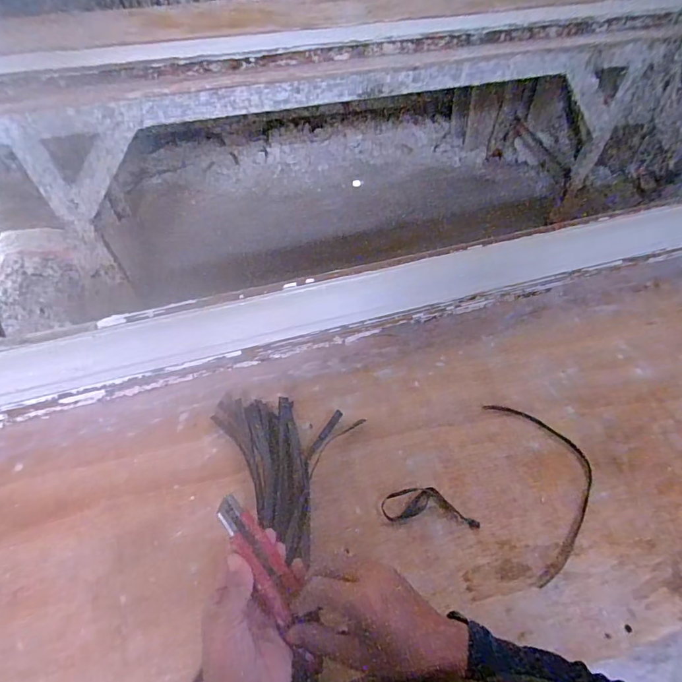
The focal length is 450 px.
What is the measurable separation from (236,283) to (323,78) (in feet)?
3.403

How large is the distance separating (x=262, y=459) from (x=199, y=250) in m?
1.738

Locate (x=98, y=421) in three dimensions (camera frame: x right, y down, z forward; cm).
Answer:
(-34.2, 11.4, 63.1)

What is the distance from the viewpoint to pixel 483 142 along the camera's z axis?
258.9 centimetres

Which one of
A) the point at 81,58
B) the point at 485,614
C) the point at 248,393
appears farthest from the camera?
the point at 81,58

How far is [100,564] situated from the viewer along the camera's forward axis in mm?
509

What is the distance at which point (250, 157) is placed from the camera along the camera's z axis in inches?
95.01

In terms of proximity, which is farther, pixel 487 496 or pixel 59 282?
pixel 59 282

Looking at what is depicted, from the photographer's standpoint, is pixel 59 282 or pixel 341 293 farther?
pixel 59 282

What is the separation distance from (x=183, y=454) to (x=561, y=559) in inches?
19.02

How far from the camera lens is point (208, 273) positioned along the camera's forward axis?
2.077m

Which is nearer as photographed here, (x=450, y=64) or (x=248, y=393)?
(x=248, y=393)

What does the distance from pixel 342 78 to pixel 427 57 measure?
0.987 feet

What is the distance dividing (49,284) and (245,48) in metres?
1.222

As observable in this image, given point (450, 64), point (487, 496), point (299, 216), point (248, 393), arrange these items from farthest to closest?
point (299, 216)
point (450, 64)
point (248, 393)
point (487, 496)

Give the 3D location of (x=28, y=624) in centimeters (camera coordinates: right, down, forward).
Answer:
(-33.5, 30.4, 47.9)

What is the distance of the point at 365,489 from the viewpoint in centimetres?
57.1

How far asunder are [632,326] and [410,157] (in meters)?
2.221

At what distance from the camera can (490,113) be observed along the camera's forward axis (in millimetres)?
2480

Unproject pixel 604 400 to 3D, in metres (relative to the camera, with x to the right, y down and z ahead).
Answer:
(0.383, 0.087, 0.651)

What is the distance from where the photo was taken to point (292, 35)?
4.275 feet

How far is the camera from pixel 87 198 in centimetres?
134.7

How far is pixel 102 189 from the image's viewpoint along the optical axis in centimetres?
136.2
